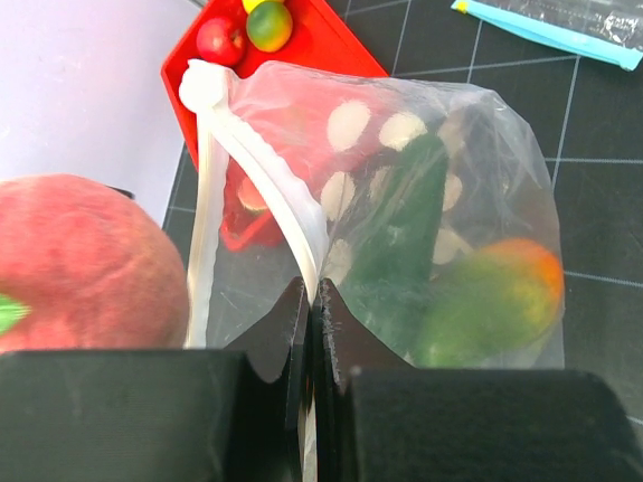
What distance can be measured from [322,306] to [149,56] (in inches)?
32.67

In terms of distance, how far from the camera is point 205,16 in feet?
2.377

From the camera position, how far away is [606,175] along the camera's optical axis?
395 mm

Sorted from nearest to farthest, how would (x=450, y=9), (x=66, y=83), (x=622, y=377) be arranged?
(x=622, y=377) < (x=450, y=9) < (x=66, y=83)

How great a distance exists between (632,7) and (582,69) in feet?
0.199

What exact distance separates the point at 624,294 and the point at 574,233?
0.066m

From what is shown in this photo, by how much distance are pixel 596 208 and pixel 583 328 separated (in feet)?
0.356

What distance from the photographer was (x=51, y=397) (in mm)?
31

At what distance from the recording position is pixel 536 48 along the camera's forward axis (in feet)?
1.492

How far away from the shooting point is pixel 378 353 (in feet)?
0.276

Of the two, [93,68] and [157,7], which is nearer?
[93,68]

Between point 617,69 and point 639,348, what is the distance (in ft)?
0.832

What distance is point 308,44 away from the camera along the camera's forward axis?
0.660m

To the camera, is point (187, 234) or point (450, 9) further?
point (187, 234)

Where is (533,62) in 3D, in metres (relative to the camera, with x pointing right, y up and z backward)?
(0.223, 0.188, -0.453)

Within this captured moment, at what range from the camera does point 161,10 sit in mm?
798

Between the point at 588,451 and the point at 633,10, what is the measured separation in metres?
0.499

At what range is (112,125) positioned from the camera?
2.507 feet

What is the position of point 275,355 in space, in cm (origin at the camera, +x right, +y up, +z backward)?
(-0.8, -2.1, -8.1)

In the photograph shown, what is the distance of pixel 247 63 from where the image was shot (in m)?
0.737

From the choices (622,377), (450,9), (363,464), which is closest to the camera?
(363,464)

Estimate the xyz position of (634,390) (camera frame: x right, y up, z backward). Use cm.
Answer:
(25.5, -12.2, -35.6)

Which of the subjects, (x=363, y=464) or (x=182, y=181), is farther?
(x=182, y=181)
